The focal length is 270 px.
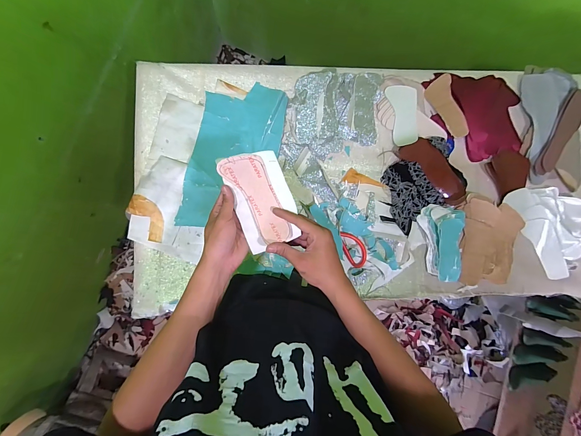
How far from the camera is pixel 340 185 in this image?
69.3cm

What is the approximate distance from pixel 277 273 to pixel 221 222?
0.286 meters

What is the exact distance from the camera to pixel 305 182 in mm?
686

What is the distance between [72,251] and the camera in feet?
3.090

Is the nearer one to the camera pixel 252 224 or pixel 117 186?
pixel 252 224

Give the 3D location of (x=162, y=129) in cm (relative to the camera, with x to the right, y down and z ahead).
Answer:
(-30.9, -21.6, 65.8)

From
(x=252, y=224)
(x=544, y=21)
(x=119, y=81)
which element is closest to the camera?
(x=252, y=224)

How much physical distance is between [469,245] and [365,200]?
0.297 meters

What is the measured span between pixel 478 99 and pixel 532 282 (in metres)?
0.510

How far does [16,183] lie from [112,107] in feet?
1.168

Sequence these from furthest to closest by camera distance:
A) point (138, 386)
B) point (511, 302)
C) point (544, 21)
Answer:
1. point (511, 302)
2. point (544, 21)
3. point (138, 386)

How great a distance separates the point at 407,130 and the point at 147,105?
2.107 ft

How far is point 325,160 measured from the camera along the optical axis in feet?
2.265

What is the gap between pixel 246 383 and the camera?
28.1cm

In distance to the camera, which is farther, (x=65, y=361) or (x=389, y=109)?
(x=65, y=361)

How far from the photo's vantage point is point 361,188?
2.285 feet

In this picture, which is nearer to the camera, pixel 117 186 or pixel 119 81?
pixel 119 81

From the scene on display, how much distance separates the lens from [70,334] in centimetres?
111.5

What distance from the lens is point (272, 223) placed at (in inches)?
17.51

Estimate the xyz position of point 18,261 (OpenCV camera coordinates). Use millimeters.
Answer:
(-742, 119, 738)

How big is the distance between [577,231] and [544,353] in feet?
2.825

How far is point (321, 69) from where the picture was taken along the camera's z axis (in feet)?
2.297

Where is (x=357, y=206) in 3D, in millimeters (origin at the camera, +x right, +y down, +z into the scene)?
(172, -30, 692)
